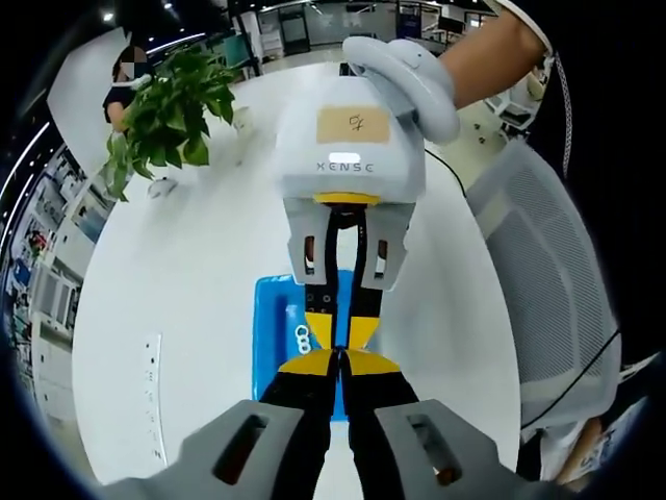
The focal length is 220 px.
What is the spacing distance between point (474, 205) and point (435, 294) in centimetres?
20.7

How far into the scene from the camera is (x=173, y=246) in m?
0.377

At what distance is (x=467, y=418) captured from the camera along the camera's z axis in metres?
0.184

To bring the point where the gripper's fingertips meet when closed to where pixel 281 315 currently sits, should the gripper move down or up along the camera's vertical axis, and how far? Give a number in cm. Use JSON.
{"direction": "down", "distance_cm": 2.9}

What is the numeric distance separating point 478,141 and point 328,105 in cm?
231.1

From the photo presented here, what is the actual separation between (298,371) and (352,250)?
0.254 m

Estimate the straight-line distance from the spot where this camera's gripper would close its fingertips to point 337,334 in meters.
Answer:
0.156

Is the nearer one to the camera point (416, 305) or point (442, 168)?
point (416, 305)

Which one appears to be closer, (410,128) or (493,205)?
(410,128)

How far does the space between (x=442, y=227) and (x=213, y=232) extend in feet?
1.366

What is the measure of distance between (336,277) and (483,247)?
280mm

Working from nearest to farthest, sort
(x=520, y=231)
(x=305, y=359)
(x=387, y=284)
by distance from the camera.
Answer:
(x=305, y=359)
(x=387, y=284)
(x=520, y=231)

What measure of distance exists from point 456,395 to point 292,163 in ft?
0.992

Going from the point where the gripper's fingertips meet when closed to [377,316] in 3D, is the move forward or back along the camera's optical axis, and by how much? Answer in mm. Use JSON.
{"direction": "forward", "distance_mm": 36}

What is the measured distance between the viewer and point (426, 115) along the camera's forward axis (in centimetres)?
6.8

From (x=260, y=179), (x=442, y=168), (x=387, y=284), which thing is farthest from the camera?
(x=260, y=179)

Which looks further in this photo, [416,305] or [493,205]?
[493,205]

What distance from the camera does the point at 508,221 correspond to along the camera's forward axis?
1.066 feet

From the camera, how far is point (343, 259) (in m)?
0.322

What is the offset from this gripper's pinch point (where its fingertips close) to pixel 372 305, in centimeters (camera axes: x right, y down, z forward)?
(2.1, -2.0, 3.6)

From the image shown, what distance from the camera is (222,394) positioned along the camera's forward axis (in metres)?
0.230

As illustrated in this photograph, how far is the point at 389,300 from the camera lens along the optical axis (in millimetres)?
283

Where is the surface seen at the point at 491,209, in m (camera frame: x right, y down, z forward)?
(0.294, -0.078, 0.340)

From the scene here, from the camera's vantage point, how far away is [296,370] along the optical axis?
8.4cm

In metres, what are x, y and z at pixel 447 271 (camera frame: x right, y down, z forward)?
(0.162, 0.030, 0.293)

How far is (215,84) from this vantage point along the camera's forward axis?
1.013 feet

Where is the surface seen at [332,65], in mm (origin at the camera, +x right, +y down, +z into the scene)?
(-33, -1172, 1023)
